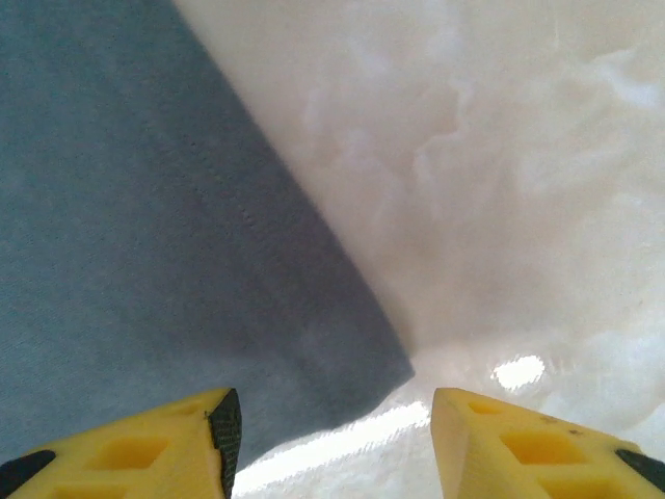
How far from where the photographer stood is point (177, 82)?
3.79 inches

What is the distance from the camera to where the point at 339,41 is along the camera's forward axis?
9.4cm

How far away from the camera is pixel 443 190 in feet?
0.332

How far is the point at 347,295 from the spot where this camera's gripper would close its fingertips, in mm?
28

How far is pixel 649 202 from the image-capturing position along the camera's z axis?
10.1 cm

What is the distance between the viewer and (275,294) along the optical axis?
0.350 feet

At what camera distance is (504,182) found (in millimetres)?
101

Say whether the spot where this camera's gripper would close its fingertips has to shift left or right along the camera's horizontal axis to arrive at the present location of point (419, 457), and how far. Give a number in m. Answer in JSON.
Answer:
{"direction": "right", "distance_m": 0.024}

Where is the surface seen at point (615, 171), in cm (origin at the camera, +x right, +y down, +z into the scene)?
(7.0, -2.0, 10.0)

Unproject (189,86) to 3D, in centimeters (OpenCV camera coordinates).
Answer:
(-3.4, -4.0, 9.6)

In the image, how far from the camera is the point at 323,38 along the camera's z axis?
0.309ft

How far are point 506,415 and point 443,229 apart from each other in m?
0.046

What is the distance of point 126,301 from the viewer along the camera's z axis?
10.7cm

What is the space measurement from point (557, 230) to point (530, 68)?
0.040 m

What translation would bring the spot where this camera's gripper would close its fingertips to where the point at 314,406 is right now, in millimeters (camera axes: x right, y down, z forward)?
(-6, 7, 20)

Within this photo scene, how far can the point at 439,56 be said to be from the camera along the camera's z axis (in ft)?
0.311

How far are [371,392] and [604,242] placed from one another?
0.237 ft

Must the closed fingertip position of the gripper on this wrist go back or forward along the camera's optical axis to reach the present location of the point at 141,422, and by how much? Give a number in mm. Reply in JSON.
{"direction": "back", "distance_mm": 19}

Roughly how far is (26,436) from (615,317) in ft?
0.547

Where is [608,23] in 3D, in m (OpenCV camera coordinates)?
(0.063, -0.053, 0.093)

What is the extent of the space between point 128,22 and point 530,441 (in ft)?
0.397

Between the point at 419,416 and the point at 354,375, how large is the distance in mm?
22
